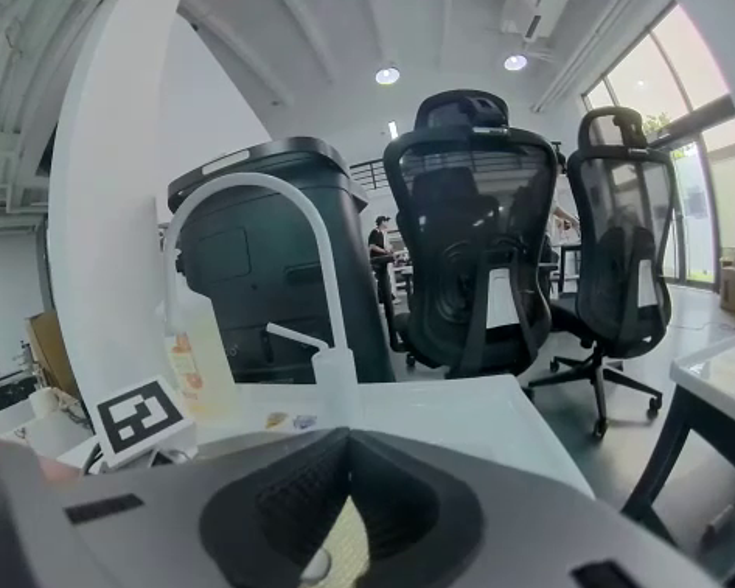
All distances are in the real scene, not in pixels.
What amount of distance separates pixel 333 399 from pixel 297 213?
422 mm

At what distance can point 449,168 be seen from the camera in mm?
564

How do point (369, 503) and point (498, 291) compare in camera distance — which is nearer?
point (369, 503)

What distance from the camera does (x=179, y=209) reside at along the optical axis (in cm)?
22.5

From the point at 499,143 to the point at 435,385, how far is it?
0.613 metres

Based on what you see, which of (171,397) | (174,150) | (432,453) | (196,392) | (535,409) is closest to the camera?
(432,453)

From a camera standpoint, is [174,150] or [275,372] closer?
[275,372]

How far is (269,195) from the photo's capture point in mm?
522

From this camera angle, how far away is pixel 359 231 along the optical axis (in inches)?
24.60

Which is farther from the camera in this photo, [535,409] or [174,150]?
[174,150]

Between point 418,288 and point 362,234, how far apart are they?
223 mm

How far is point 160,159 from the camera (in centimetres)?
112.0

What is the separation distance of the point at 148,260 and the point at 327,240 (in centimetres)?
50.7

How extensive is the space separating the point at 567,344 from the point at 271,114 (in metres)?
5.773

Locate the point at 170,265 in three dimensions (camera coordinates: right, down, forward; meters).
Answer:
(-0.232, -0.039, 0.229)

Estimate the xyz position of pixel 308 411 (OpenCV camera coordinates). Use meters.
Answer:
(-0.097, 0.192, 0.349)

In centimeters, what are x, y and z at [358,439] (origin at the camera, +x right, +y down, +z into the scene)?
(-0.4, 6.2, 9.0)

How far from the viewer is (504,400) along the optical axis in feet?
0.933

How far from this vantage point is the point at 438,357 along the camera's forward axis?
63.9 centimetres

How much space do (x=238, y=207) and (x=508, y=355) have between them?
83.2 centimetres

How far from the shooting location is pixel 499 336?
613 mm

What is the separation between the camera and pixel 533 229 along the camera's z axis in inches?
24.39

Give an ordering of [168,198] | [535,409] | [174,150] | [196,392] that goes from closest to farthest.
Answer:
[535,409] → [196,392] → [168,198] → [174,150]
